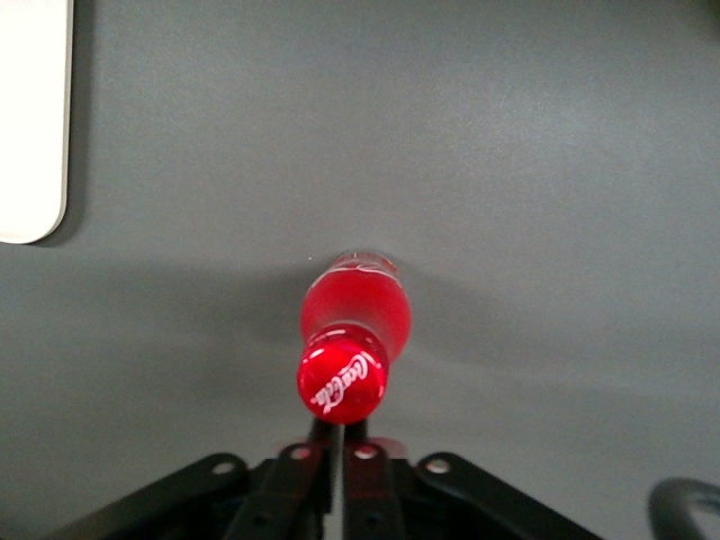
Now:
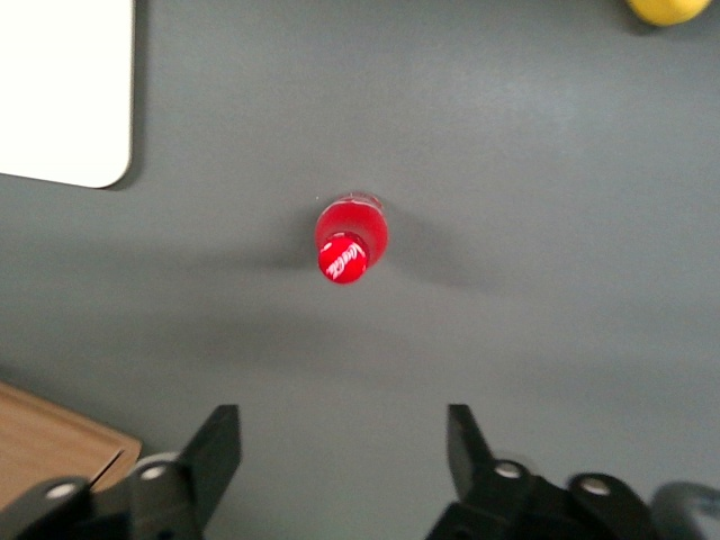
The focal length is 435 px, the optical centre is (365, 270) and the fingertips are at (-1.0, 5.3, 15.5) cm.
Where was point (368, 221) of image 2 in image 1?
[381, 300]
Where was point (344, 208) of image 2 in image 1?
[345, 281]
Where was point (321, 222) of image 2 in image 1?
[310, 301]
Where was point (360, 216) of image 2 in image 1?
[369, 294]
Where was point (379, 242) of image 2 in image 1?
[399, 330]
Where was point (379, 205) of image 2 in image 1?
[394, 270]
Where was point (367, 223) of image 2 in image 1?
[380, 304]
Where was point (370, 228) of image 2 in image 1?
[385, 313]
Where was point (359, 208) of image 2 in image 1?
[367, 280]
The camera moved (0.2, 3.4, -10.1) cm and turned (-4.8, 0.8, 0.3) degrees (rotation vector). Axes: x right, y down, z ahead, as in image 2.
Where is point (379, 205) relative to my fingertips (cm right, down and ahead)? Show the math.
Same point in image 1: (394, 270)
Lens distortion: small
Without the rotation = (394, 270) rotated by (4.8, -0.8, -0.3) degrees = (388, 233)
Disparity in y = 233 − 205 = 28 px
Pixels from centre = 233 − 270 = -37 px
Depth = (focal length × move down − pixels from centre × move ahead) / disparity = (435 × 3.4 − (-37) × (-10.1)) / 28 = (1479 − 373.7) / 28 = 1105.3 / 28 = 39.5 cm
Right of the camera = (x − centre x) × depth / focal length = (379 − 365) × 39.5 / 435 = 1.3 cm
Down from the camera = (y − centre y) × depth / focal length = (205 − 270) × 39.5 / 435 = -5.9 cm
Offset = (right, down, depth) − fingertips = (1.3, -5.9, 39.5) − (-1.0, 5.3, 15.5) = (2.3, -11.2, 24.0) cm
Between the fingers? no
